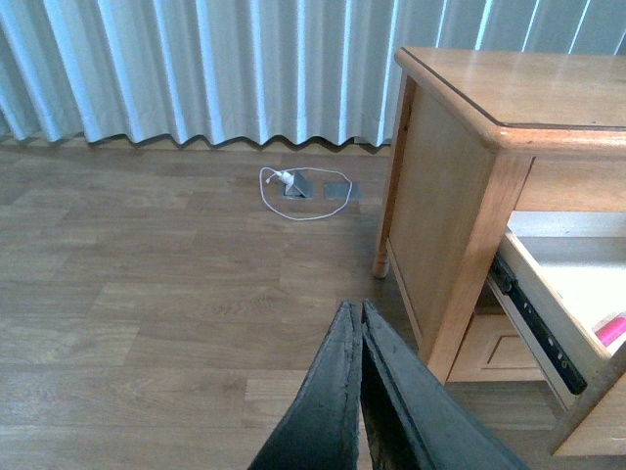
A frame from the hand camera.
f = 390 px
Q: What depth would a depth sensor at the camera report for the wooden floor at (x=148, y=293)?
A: 0.89 m.
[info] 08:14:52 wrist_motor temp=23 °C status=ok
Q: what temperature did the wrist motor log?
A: the wrist motor logged 23 °C.
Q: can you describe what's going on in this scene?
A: a wooden desk stands on the right with a drawer pulled open and something pink inside it. behind it is a wood-look floor with a white cable looped near a floor plate, and pale blue curtains run along the back. a dark pointed gripper pokes in from the bottom.
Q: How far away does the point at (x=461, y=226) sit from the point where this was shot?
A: 0.44 m.
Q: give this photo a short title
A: open desk drawer in a curtained room
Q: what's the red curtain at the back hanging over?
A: the curtain is actually pale blue, and it hangs just above the floor
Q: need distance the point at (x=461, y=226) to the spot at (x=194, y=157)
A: 1.24 m.
